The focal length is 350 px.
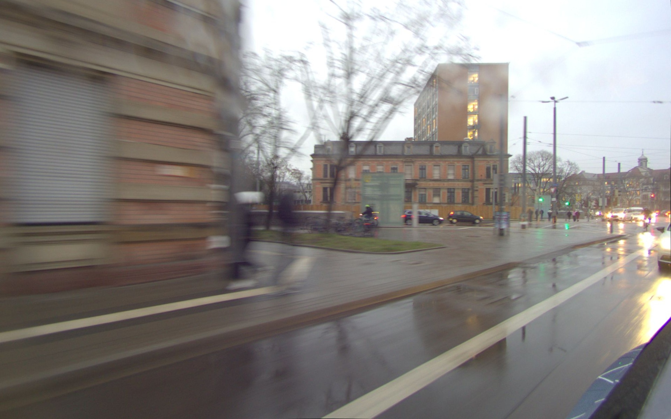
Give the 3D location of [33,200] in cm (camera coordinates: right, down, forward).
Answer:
(-449, -7, 523)

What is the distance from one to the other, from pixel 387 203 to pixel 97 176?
2270cm

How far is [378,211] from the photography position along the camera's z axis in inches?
1065

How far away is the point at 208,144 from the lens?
6817mm

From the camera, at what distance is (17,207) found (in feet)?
16.7

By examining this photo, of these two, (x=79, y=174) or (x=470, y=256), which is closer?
(x=79, y=174)

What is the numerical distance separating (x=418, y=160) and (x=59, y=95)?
203ft

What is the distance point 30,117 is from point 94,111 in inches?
33.1

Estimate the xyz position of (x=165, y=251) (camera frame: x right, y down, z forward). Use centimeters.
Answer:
(-298, 80, 625)

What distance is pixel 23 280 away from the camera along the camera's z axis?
5.02 metres

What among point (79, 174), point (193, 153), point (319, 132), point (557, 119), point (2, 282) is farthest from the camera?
point (557, 119)

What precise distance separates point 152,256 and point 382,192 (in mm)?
22156

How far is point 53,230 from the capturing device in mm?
5245

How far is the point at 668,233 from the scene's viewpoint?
959 centimetres

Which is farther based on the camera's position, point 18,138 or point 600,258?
point 600,258

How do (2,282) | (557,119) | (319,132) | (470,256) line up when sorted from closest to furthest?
1. (2,282)
2. (470,256)
3. (319,132)
4. (557,119)

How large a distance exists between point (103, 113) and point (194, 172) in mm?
1692

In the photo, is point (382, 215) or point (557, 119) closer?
point (382, 215)

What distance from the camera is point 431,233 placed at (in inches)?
789

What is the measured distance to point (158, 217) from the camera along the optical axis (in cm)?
616

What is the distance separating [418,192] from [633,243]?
48.2 metres

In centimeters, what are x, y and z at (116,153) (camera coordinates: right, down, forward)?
(-349, -82, 566)

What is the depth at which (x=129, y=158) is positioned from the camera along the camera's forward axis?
19.3 ft
